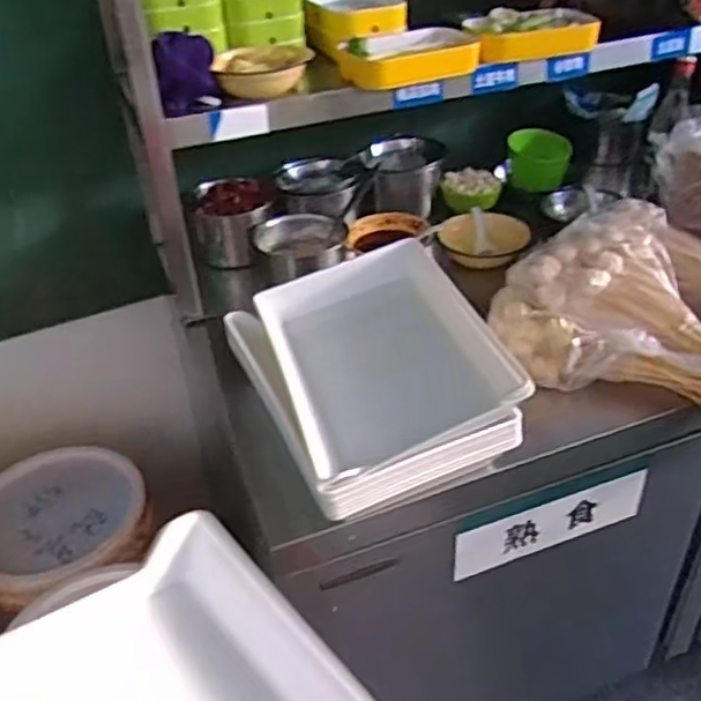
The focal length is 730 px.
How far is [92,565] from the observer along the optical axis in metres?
1.293

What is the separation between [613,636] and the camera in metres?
1.414

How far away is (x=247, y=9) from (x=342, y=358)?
0.541m

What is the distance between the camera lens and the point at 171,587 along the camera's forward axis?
1.913ft

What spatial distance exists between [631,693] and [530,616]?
1.135ft

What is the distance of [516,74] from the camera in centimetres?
114.1

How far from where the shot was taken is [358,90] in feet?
3.556

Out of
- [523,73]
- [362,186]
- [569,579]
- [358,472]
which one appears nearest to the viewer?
[358,472]

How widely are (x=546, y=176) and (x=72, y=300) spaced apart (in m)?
1.018

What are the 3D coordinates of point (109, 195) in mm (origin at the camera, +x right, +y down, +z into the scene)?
(-478, -306, 1441)

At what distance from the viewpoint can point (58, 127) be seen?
1359 mm

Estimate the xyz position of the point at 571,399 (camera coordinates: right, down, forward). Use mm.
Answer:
(302, 66, 1003)

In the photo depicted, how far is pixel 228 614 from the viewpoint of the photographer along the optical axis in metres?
0.565

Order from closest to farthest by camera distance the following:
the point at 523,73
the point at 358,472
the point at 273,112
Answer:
the point at 358,472 < the point at 273,112 < the point at 523,73

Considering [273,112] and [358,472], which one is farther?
[273,112]

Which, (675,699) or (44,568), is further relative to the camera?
(675,699)

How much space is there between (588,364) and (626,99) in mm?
841

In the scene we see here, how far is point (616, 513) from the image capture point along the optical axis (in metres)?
1.012

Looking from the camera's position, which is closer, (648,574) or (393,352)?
(393,352)

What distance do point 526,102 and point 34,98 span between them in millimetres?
995

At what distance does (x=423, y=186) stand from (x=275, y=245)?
34.2 centimetres

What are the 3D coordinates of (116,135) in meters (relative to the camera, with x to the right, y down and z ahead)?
(-0.443, -0.406, 1.376)

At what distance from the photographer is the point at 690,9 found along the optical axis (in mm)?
1158
